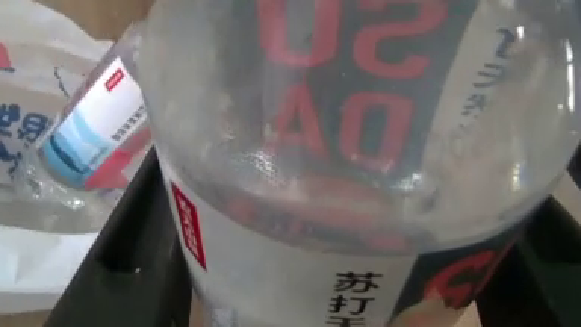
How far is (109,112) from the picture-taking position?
0.932 ft

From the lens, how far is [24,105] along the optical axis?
0.36 meters

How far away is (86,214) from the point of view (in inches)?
14.28

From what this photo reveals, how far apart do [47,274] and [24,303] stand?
1.16 inches

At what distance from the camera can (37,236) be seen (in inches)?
9.99

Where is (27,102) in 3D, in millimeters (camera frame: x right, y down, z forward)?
(-194, -45, 357)

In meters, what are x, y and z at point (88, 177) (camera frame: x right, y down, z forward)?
(-0.134, 0.009, 0.323)

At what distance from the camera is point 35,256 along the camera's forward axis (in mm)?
255

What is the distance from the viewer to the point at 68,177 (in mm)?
321

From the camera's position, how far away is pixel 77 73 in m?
0.37

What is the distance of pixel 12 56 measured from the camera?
0.34m

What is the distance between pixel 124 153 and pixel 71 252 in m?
0.07

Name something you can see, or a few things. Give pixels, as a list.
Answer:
- bottle (369, 146)

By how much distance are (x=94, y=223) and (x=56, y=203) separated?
0.03 meters
